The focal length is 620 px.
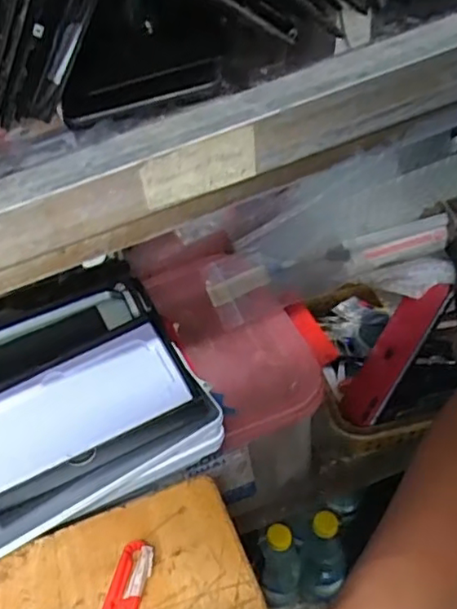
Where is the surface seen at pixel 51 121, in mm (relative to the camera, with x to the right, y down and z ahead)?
(-80, -82, 279)

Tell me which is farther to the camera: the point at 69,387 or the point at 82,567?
the point at 69,387

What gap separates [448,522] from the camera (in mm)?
325

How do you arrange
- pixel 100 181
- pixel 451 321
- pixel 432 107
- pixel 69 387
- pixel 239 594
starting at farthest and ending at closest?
pixel 451 321 > pixel 69 387 > pixel 239 594 > pixel 432 107 > pixel 100 181

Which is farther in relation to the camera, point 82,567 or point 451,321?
point 451,321

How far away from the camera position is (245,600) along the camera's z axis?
0.34 meters

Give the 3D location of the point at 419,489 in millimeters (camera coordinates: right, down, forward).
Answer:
(105, 104, 346)

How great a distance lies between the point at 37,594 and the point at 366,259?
412 mm

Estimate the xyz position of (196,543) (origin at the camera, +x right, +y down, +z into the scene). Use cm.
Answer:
(-2.0, 14.6, 36.5)

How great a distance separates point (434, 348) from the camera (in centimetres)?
57.2

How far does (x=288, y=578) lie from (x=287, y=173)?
0.69m

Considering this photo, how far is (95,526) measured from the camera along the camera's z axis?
0.38m

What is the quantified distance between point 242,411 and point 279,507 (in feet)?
0.49

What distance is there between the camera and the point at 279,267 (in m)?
0.58

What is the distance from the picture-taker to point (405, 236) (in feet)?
1.98

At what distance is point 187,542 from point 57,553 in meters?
0.08

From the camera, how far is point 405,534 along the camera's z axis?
12.77 inches

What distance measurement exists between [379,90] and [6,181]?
158 mm

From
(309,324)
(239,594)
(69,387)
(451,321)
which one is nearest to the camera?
(239,594)

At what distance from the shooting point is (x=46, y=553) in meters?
0.37

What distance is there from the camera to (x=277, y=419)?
17.86 inches

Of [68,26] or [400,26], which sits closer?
[68,26]

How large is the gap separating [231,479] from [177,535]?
0.14m
